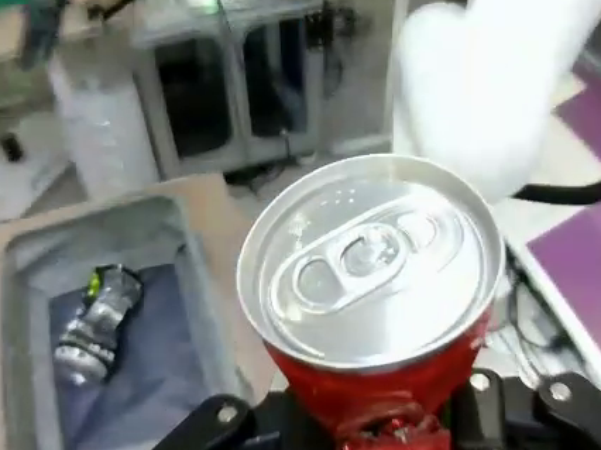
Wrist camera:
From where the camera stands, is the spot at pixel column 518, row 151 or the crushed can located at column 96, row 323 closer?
spot at pixel column 518, row 151
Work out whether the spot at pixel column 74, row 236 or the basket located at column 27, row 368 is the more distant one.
spot at pixel column 74, row 236
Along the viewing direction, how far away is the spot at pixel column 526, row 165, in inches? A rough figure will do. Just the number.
16
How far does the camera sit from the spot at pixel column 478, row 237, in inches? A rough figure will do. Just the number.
4
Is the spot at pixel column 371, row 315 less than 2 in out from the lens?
No
